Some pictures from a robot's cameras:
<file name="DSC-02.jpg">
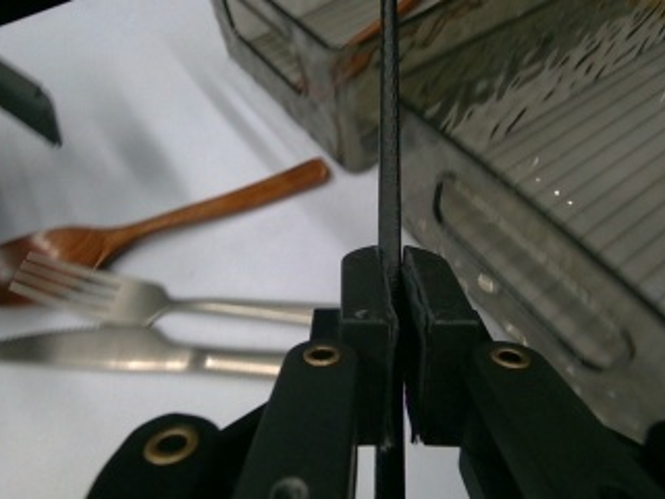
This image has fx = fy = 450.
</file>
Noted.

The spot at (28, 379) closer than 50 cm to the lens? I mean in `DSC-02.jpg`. yep
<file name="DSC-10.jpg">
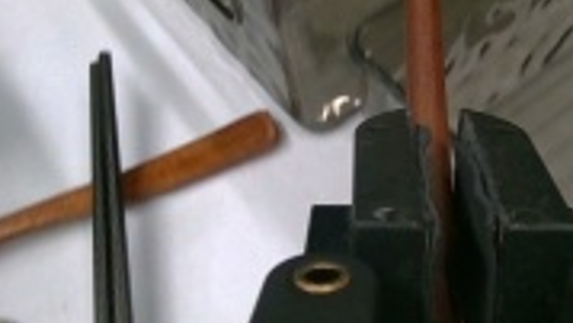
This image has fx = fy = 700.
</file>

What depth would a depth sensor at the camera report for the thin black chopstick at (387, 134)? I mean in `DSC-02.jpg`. 11.8 cm
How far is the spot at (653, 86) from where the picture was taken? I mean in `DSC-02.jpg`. 25.7 cm
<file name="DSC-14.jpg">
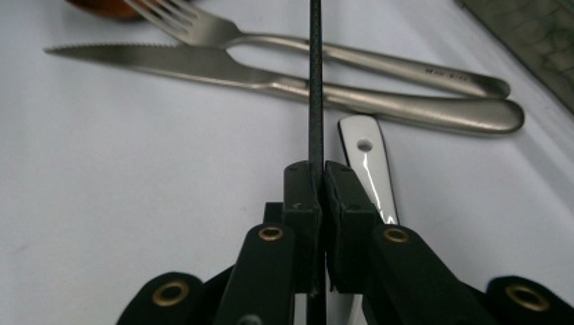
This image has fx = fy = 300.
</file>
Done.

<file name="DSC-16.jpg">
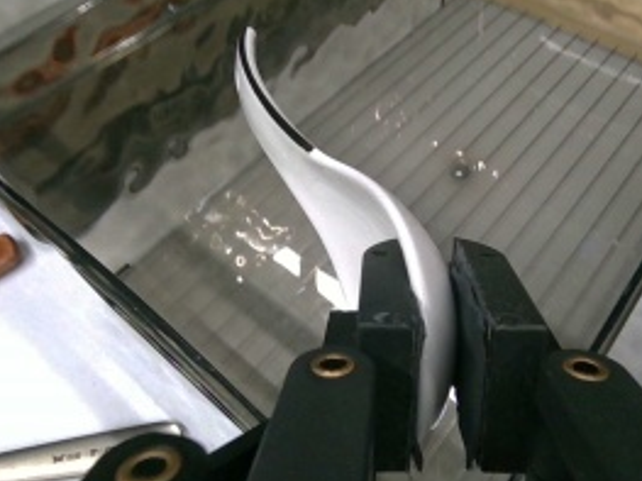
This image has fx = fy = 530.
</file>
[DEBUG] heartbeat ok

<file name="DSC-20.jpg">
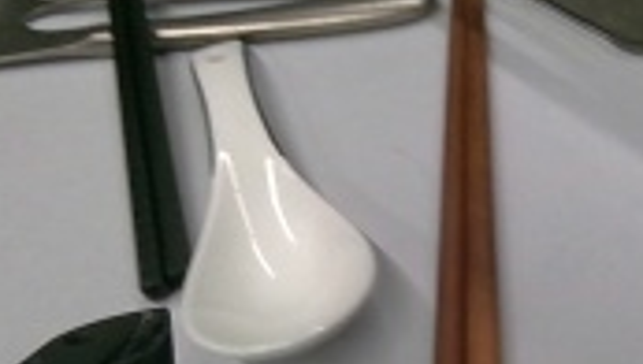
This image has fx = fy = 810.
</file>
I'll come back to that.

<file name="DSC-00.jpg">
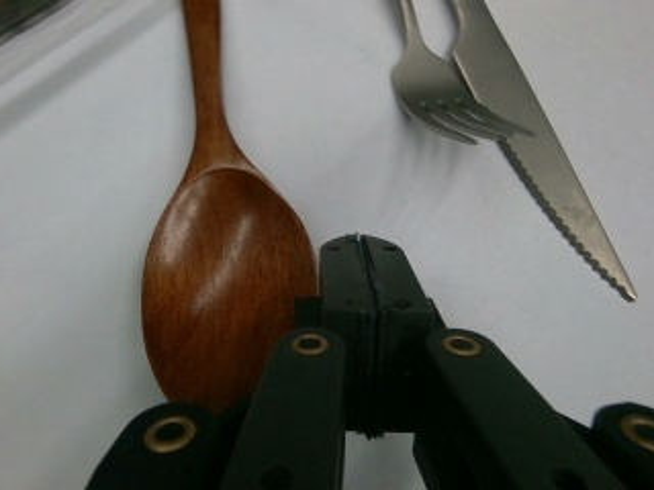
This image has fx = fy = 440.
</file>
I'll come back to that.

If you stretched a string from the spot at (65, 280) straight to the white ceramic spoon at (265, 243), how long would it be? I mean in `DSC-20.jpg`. 5.4 cm
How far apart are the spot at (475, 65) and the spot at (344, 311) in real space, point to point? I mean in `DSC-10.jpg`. 16.6 cm
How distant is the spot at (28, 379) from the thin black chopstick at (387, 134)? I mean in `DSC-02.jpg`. 19.2 cm
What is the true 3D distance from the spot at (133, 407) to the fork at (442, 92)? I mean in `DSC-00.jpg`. 12.7 cm
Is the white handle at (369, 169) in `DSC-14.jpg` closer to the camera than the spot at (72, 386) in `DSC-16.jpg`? yep
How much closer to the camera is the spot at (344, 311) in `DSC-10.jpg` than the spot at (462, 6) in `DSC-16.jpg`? 21.4 cm
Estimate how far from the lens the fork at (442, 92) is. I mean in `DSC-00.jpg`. 14.4 cm
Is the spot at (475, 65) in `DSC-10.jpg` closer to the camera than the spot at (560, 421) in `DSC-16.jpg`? nope
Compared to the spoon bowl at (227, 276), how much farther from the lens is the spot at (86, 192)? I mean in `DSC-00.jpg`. 3.1 cm
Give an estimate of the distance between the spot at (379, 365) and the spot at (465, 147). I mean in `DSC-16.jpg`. 16.9 cm
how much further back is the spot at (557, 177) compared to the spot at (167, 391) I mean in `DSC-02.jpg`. 3.7 cm
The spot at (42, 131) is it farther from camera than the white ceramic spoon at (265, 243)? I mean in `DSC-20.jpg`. yep
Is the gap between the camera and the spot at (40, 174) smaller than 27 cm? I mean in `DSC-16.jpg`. yep
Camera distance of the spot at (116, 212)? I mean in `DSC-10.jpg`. 22.3 cm
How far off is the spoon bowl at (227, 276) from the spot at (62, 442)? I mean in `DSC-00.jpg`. 5.4 cm
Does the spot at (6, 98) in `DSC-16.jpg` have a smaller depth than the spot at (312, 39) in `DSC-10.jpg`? yep
